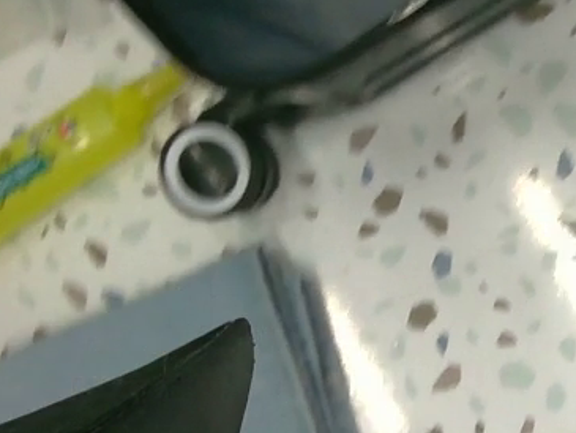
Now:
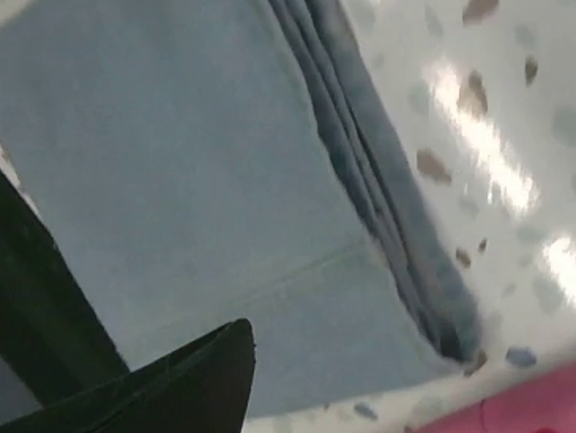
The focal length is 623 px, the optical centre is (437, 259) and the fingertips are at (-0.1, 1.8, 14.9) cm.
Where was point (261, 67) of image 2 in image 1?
[279, 414]
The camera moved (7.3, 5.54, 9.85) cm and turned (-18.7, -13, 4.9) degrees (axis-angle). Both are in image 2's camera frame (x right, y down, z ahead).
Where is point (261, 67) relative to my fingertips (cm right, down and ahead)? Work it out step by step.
Same point in image 1: (279, 414)
Lens distortion: small
With the camera's turn undone = (279, 414) rotated by (18.7, 13, -4.9) degrees = (431, 212)
Shift in x = 431 - 261 = 170 px
Pixels from centre = 431 - 437 = -6 px
Depth = (focal length · move right - pixels from centre · move ahead) / shift = (623 · 7.3 - (-6) · 9.85) / 170 = (4547.9 - (-59.1)) / 170 = 4607 / 170 = 27.1 cm
Right of the camera = (x - centre x) · depth / focal length = (261 - 437) · 27.1 / 623 = -7.7 cm
Down from the camera = (y - centre y) · depth / focal length = (67 - 259) · 27.1 / 623 = -8.4 cm
From the fingertips = (right, down, depth) - fingertips = (-7.7, -8.4, 27.1) - (-0.1, 1.8, 14.9) = (-7.6, -10.2, 12.2) cm
Between the fingers? no
